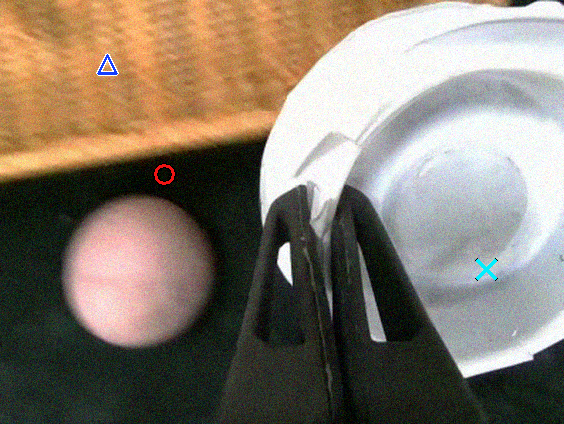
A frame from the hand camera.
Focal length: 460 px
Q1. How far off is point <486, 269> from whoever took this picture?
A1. 14.1 centimeters

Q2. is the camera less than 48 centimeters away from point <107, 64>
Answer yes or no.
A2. yes

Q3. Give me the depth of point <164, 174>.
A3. 23.8 centimeters

